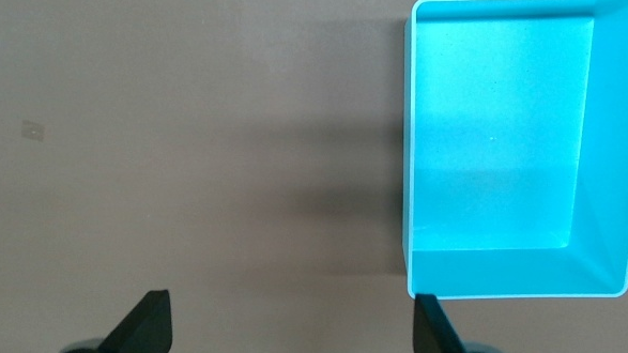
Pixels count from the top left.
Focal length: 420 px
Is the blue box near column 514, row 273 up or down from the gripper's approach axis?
It's down.
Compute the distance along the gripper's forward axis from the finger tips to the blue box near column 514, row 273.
12.5 inches ahead.
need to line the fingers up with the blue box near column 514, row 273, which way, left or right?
The answer is right.
